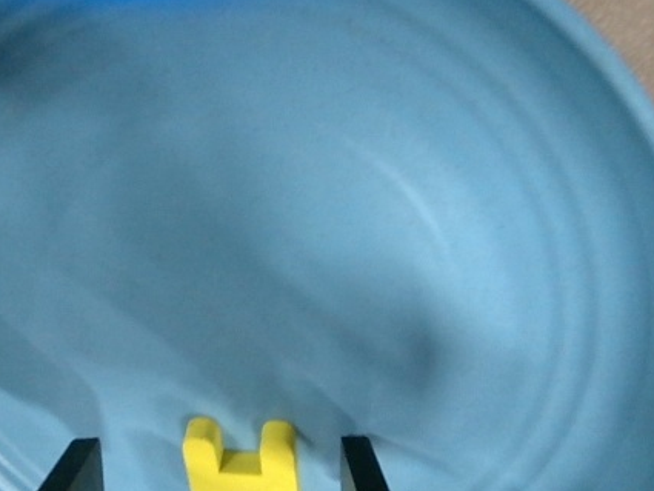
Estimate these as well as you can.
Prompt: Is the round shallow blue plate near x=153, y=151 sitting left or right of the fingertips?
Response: left

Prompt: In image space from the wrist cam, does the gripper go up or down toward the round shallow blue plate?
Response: up

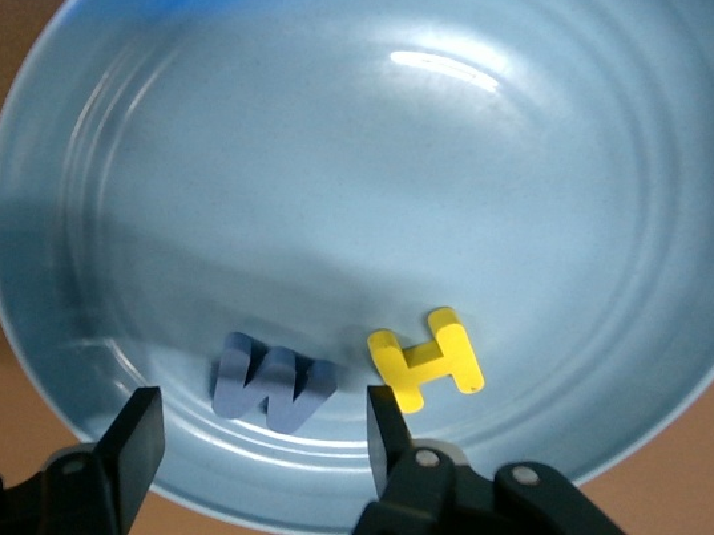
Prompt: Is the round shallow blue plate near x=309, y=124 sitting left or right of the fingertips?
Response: right

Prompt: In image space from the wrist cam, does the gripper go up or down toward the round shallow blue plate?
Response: up

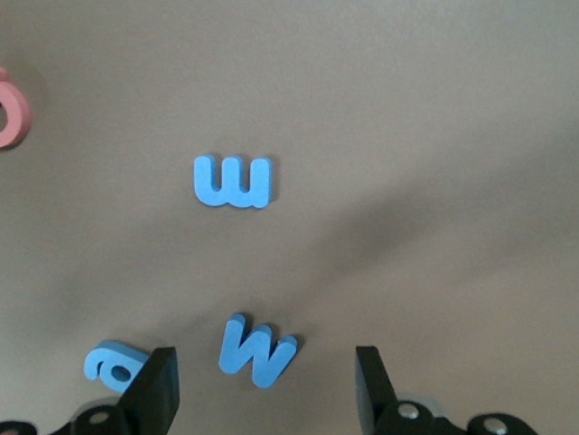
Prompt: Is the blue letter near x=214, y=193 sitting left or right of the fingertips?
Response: left

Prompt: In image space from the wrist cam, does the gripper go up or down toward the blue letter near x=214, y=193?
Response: up

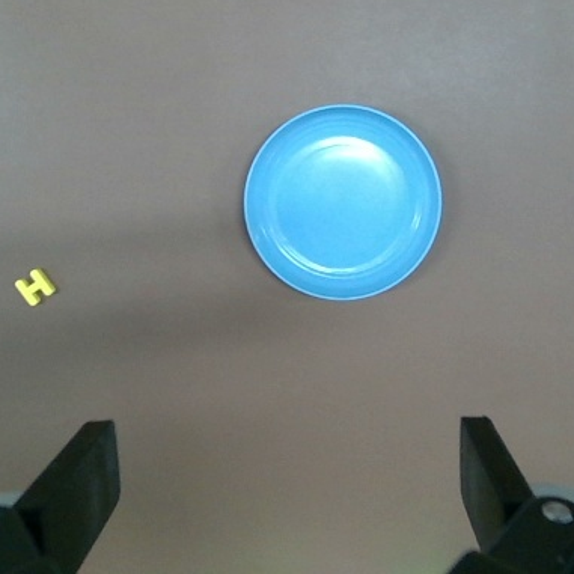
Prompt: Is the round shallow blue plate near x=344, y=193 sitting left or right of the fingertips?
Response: right

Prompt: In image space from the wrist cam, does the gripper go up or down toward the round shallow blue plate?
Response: up

